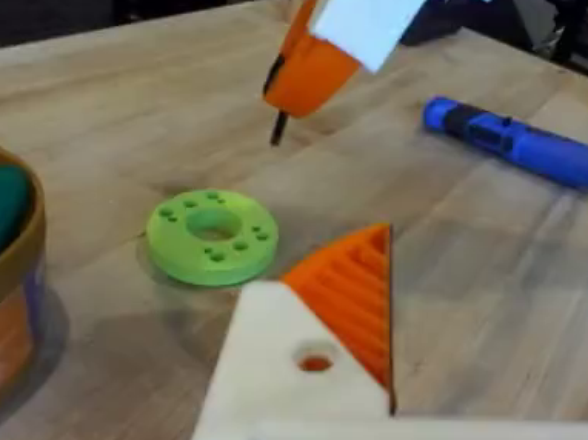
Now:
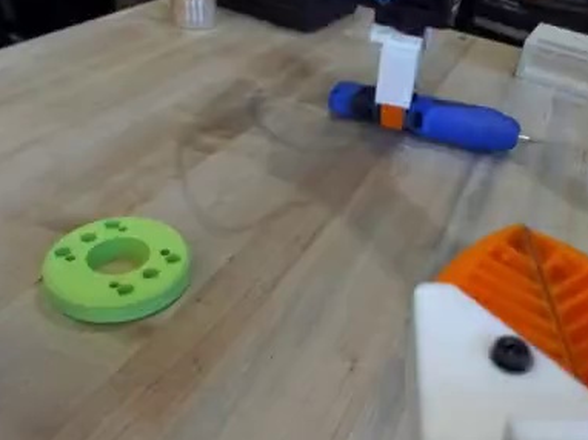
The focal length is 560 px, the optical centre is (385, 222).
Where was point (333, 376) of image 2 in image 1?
[395, 374]
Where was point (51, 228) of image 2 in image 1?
[157, 190]
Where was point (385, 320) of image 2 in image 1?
[452, 331]
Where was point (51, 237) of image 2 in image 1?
[156, 198]
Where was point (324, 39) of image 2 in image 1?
[425, 53]
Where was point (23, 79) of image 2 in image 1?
[149, 53]
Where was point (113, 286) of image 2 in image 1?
[206, 252]
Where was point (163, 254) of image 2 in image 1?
[254, 231]
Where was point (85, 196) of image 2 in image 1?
[190, 166]
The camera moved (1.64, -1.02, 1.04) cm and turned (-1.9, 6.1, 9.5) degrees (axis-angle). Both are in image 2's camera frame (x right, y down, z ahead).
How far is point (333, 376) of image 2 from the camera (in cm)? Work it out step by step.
Same point in image 1: (395, 374)
Lens distortion: small
With the camera's turn undone = (395, 374) rotated by (1.9, -6.1, -9.5) degrees = (359, 356)
Parallax in x = 359 − 333 = 26 px
Pixels from centre = 359 − 385 = -26 px
Depth = (focal length × move right − pixels from centre × move ahead) ÷ parallax = (560 × 1.64 − (-26) × 1.04) ÷ 26 = (918.4 − (-27.04)) ÷ 26 = 945.44 ÷ 26 = 36.4 cm
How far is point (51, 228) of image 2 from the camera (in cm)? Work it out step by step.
Same point in image 1: (157, 190)
Lens distortion: small
With the camera's turn undone = (157, 190) rotated by (1.9, -6.1, -9.5) degrees = (80, 215)
Parallax in x = 80 − 51 = 29 px
Pixels from centre = 80 − 385 = -305 px
Depth = (focal length × move right − pixels from centre × move ahead) ÷ parallax = (560 × 1.64 − (-305) × 1.04) ÷ 29 = (918.4 − (-317.2)) ÷ 29 = 1235.6 ÷ 29 = 42.6 cm
